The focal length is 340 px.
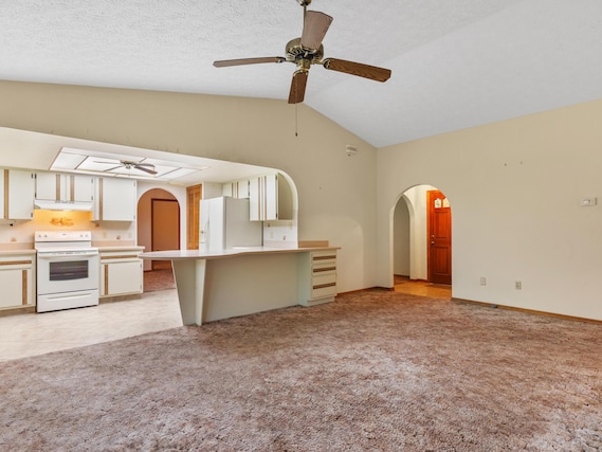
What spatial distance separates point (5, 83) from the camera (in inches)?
117

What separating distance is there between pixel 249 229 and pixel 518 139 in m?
4.25

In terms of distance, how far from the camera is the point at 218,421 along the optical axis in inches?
81.6

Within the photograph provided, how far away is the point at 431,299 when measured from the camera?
5754mm

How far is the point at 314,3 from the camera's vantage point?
2.67m

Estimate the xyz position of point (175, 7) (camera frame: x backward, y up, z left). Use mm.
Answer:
(-2367, 1541, 892)

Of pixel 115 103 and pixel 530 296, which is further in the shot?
pixel 530 296

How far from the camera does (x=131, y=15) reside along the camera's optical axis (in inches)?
92.6

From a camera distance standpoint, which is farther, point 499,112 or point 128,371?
point 499,112

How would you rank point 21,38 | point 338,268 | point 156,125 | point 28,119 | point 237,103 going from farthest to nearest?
point 338,268, point 237,103, point 156,125, point 28,119, point 21,38

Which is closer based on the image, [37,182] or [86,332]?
[86,332]

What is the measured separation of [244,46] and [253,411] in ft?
9.91

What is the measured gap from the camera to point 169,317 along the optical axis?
457cm

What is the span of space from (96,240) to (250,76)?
3.95 meters

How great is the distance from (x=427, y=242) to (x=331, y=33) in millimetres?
5578

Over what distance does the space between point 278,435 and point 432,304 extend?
405 cm

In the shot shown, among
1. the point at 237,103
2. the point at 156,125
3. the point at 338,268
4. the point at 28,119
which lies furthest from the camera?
the point at 338,268

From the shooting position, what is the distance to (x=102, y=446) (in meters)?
1.83

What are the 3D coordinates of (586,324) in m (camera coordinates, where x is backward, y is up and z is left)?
(-4.22, -1.21, -3.51)

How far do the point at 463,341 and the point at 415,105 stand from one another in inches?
134

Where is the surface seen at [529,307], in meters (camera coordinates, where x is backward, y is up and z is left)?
(-4.79, -1.14, -3.20)

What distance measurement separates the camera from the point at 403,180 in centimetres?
628

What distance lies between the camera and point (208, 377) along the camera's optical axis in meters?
2.69
